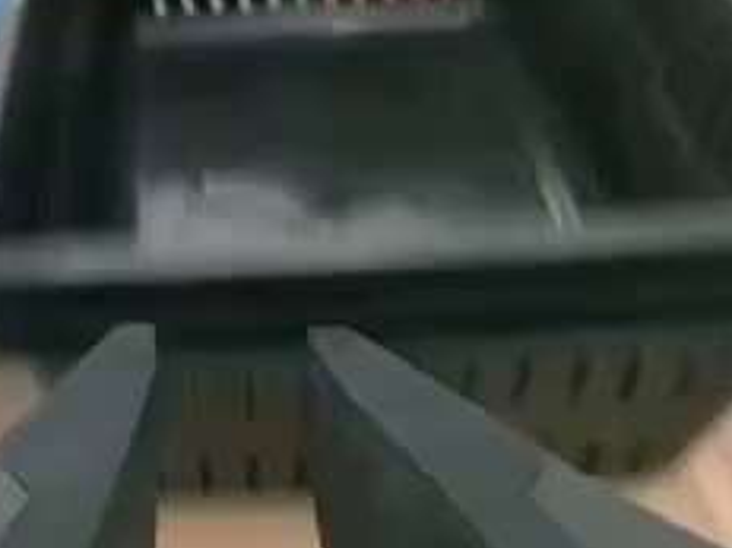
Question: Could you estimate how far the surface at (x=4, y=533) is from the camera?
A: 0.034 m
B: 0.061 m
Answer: B

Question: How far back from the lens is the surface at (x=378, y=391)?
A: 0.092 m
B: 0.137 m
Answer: A

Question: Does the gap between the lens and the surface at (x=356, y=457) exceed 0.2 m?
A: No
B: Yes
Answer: A

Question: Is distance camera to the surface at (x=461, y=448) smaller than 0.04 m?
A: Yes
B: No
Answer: B

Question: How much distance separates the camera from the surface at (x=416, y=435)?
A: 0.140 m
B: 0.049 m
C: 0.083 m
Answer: C

